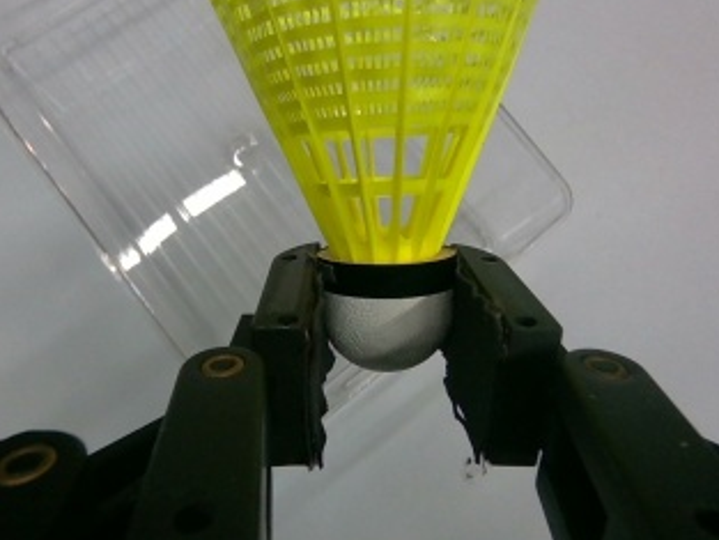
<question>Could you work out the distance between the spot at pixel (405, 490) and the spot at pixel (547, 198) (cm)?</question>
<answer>17.4</answer>
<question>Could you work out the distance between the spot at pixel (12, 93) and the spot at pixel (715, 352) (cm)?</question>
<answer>40.6</answer>
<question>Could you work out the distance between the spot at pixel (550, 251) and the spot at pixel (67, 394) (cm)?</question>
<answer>26.0</answer>
